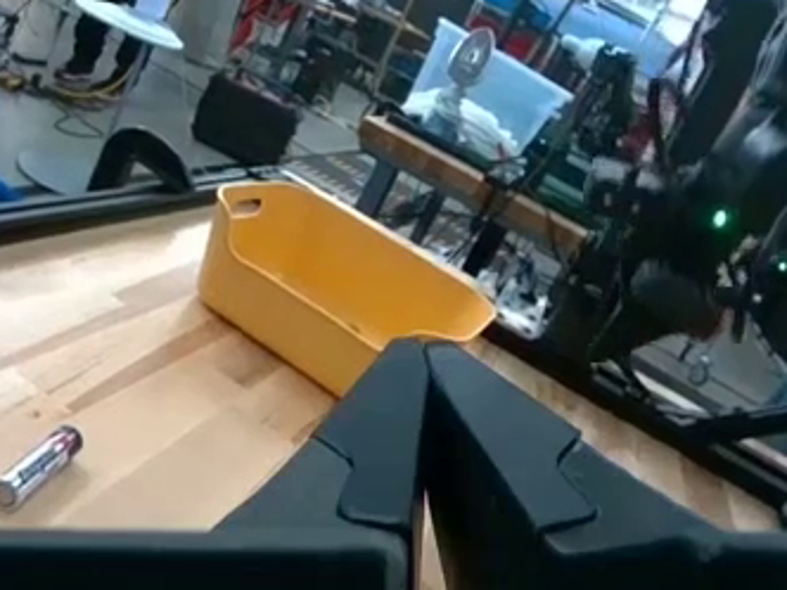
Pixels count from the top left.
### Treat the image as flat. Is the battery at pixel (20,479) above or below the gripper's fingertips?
The battery at pixel (20,479) appears below the gripper's fingertips in the image.

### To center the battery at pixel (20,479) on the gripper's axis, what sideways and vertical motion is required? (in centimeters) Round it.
It's 15 cm to the left and 14 cm down in the gripper's frame.

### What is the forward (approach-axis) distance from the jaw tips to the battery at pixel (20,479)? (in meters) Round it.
Around 0.16 m to go.

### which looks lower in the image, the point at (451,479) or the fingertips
In the image, the point at (451,479) appears lower than the fingertips.

